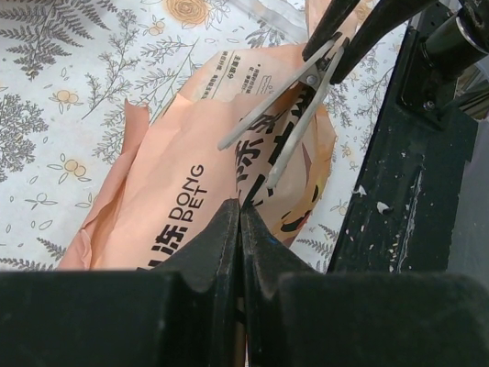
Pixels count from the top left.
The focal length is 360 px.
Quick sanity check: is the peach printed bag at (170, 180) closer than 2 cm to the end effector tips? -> No
